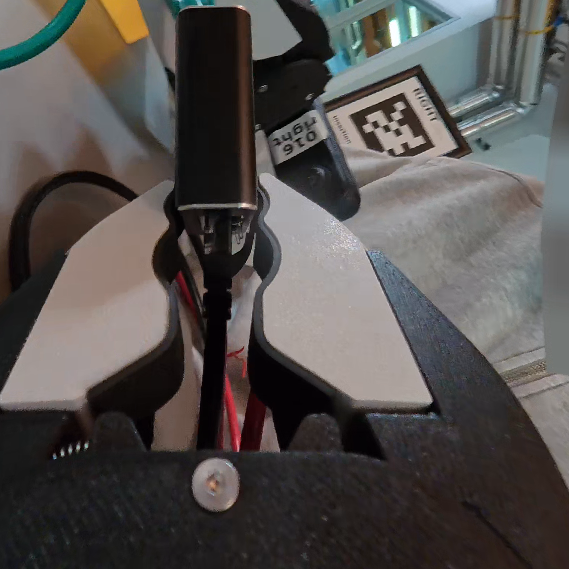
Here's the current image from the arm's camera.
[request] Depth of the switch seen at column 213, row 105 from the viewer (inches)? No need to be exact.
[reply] Estimated at 4 in.
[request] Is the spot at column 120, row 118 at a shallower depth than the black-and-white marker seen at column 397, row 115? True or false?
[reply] true
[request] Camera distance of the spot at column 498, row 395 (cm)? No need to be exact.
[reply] Maybe 7 cm.
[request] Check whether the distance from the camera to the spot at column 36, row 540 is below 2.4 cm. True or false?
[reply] false
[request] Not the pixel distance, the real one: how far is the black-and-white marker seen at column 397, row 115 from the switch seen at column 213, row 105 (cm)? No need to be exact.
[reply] I get 95 cm.
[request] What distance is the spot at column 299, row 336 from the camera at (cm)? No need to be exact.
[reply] Around 8 cm.
